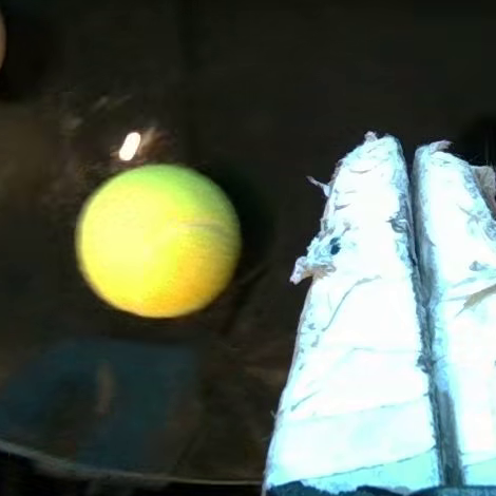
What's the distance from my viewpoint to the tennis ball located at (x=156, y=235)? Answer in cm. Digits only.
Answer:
26.8
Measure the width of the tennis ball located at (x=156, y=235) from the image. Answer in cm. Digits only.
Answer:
6.9
